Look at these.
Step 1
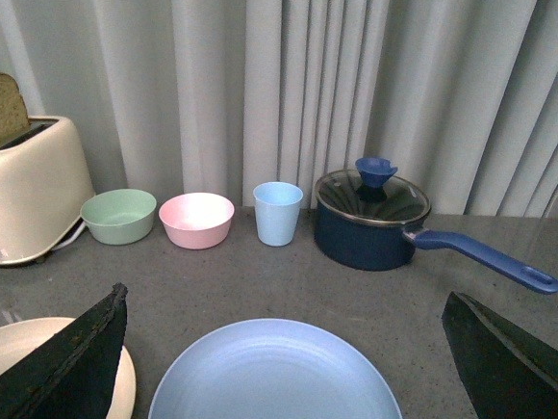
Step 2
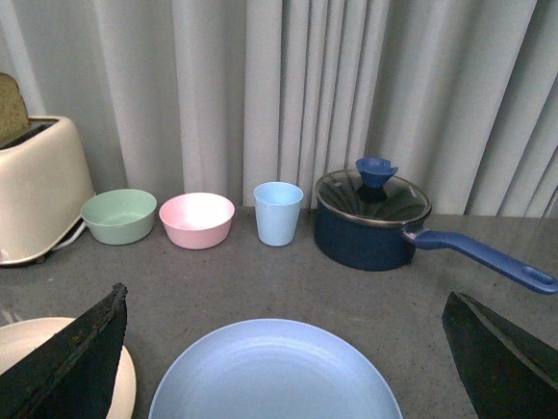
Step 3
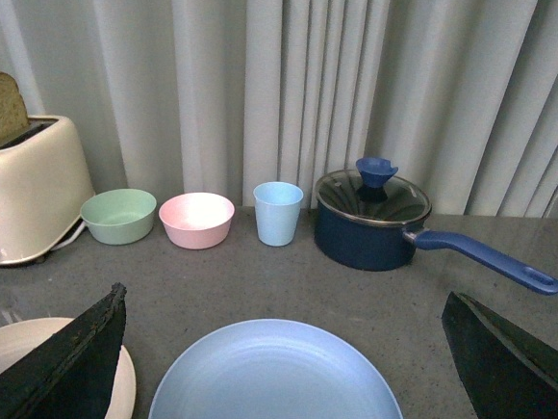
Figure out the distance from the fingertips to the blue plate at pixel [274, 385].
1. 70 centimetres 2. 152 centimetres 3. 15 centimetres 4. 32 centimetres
4

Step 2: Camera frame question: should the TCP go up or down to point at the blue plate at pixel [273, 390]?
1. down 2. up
1

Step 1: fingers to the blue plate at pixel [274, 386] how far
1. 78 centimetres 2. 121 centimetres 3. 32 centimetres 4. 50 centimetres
3

